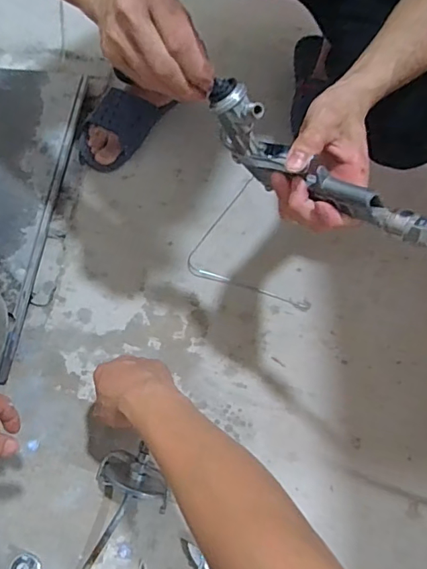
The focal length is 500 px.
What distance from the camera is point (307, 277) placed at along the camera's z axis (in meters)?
0.819

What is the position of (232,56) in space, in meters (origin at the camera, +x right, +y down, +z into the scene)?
(0.033, -0.460, 1.065)

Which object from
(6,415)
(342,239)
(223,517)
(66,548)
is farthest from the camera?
(342,239)

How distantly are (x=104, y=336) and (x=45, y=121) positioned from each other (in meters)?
0.438

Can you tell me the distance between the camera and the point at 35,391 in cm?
69.1

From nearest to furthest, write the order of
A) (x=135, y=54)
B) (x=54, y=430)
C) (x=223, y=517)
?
(x=223, y=517) < (x=135, y=54) < (x=54, y=430)

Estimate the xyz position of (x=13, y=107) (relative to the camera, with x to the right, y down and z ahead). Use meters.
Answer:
(-0.375, -0.328, 0.921)

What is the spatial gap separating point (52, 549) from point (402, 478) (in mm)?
466

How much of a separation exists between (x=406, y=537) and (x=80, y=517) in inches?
16.22

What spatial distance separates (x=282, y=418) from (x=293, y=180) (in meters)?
0.371

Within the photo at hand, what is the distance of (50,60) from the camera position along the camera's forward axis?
1.011 m

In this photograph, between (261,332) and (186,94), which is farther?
(261,332)

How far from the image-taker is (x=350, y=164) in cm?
45.6

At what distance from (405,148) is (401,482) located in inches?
16.64

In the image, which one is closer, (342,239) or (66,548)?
(66,548)

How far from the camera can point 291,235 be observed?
2.832ft

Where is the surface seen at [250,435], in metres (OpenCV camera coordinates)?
(0.050, 0.210, 0.685)

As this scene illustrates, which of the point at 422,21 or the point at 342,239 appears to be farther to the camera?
the point at 342,239

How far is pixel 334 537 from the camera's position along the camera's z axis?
62.0 cm

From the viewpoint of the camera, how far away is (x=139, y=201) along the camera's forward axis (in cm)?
87.2

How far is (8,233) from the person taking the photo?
79.0cm

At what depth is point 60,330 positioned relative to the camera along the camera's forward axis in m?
0.745

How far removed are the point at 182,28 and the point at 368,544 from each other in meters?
0.607
